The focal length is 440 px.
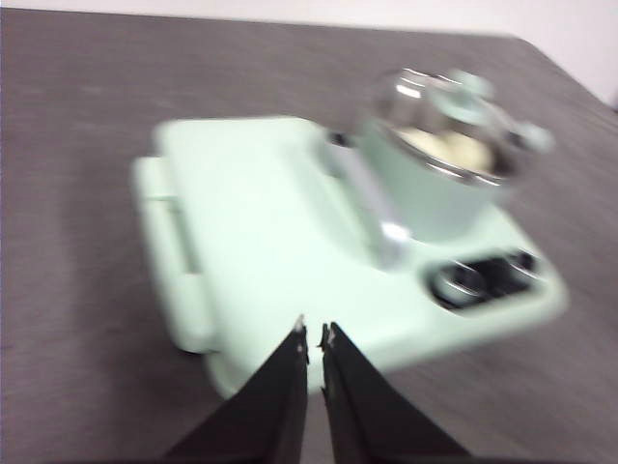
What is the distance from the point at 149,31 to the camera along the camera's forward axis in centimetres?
64.9

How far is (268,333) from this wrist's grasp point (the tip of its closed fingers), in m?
0.170

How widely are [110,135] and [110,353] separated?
0.261 meters

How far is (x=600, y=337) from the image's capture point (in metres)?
0.480

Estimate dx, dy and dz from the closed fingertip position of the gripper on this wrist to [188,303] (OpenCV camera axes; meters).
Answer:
(-0.088, 0.018, 0.176)

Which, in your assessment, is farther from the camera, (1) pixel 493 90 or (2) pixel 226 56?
(1) pixel 493 90

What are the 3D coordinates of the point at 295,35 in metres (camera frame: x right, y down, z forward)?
(-0.035, -0.340, 0.760)

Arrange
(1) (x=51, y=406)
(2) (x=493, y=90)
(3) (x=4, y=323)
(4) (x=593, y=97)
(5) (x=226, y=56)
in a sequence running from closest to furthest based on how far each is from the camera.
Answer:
(1) (x=51, y=406) < (3) (x=4, y=323) < (5) (x=226, y=56) < (2) (x=493, y=90) < (4) (x=593, y=97)

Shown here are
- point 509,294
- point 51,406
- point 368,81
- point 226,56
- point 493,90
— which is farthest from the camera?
point 493,90

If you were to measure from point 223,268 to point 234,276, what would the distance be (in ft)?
0.035

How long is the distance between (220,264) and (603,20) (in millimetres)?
1248

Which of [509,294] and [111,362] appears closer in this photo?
[111,362]

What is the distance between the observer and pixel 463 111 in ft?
1.269

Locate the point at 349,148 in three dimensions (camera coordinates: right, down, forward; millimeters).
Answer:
(28, -72, 375)

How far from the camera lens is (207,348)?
29.5 cm

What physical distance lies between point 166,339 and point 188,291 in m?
0.079

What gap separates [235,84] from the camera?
0.618 meters

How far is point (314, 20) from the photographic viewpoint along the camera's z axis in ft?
2.660

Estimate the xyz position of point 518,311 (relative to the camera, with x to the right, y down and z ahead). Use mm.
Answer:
(183, 72, 399)

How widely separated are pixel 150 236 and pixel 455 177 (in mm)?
252

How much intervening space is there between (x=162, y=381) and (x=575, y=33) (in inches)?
49.16

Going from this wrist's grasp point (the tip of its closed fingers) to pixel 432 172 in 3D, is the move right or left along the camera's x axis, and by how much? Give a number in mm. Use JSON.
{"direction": "right", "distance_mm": 97}

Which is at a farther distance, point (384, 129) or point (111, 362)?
point (384, 129)

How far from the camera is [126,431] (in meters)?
0.309

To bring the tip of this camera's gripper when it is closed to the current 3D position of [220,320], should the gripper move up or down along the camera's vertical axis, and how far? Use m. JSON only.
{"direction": "down", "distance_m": 0.028}

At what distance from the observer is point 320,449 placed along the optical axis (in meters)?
0.332

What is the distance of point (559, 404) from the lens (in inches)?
16.17
